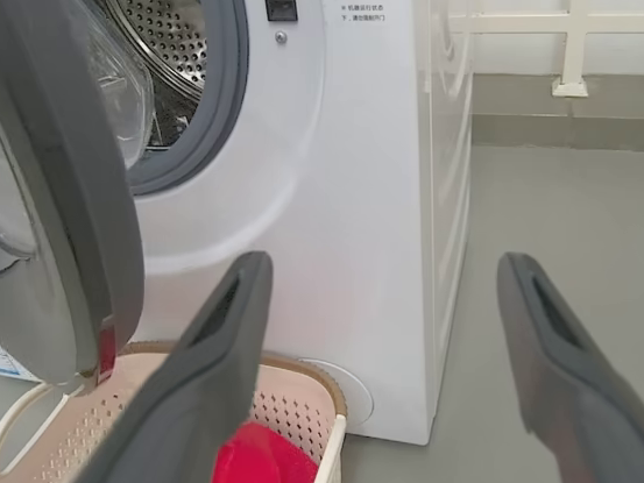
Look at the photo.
I want to know how far the surface at (606, 11) is from the camera. [cm] Digits only.

109.5

Distance between the surface at (317, 198) and the surface at (234, 325) please
[cm] Digits only.

36.5

What distance is the surface at (234, 325) from the camera at? [cm] Digits only.

8.1

Depth reading at the surface at (317, 198)? [cm] Digits only.

44.3

Could you estimate how much farther the surface at (538, 111) is from the camera than the surface at (432, 120)? [cm] Digits only.

68.1

Does the surface at (335, 407) appear deeper in the image than the surface at (539, 160)? Write 1 for yes and 0 for no.

0

